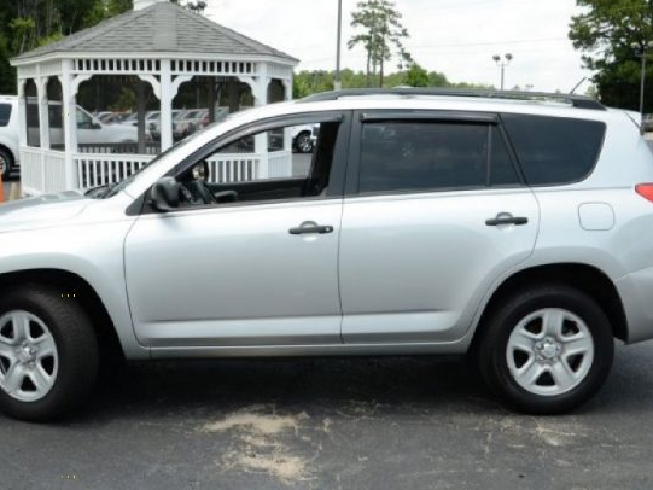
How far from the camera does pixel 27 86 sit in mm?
18355

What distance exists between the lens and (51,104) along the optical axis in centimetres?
1628

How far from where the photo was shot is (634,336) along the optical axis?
17.7 ft

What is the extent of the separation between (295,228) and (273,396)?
1.23 m

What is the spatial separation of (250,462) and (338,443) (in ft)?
1.77

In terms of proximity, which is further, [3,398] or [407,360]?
[407,360]

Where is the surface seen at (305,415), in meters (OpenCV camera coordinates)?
(-0.12, 1.01, 5.34)

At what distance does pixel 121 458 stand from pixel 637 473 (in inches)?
103

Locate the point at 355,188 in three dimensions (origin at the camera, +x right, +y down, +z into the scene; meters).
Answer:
(0.17, -0.32, 5.22)

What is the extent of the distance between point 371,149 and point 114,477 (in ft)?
7.60

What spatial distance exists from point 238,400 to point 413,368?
1.36 m

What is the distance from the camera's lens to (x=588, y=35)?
225ft

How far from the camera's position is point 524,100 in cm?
556

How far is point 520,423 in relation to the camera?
525 cm

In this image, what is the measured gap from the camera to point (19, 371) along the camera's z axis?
5090 mm

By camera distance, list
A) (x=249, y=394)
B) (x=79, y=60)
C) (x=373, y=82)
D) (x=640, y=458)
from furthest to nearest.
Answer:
(x=373, y=82) → (x=79, y=60) → (x=249, y=394) → (x=640, y=458)

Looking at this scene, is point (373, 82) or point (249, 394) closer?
point (249, 394)

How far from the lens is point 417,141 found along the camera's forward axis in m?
5.34

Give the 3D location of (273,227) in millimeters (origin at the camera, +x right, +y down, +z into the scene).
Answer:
(-299, -98, 5071)

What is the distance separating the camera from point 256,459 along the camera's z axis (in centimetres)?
467

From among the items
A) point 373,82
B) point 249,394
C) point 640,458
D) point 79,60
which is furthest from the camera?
point 373,82

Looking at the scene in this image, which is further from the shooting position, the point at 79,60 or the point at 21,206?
the point at 79,60

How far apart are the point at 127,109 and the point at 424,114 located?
12.0 metres
